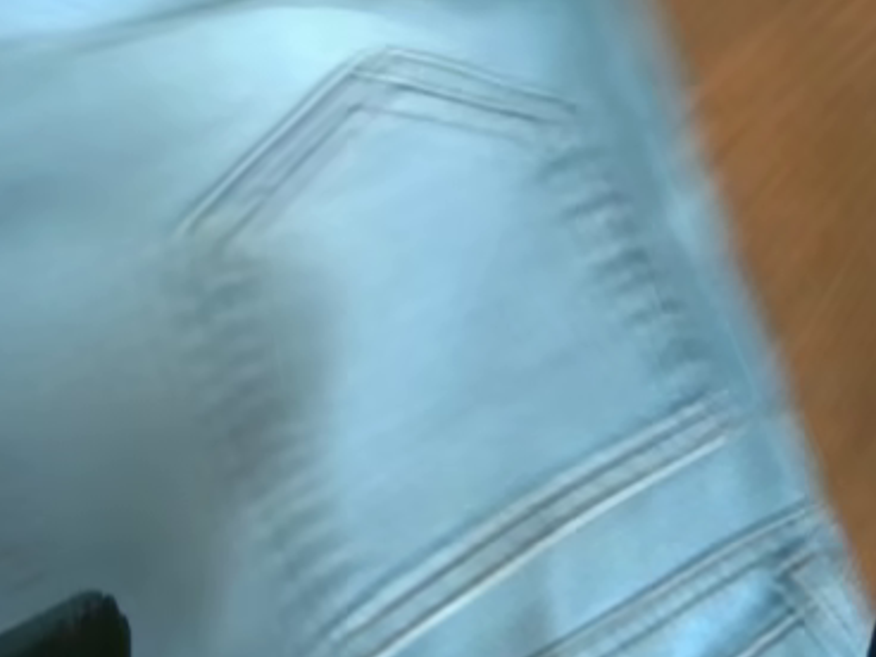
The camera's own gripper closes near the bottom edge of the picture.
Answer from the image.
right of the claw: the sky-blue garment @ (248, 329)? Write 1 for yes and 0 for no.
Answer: 0
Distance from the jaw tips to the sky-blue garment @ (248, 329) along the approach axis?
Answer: 10.7 cm
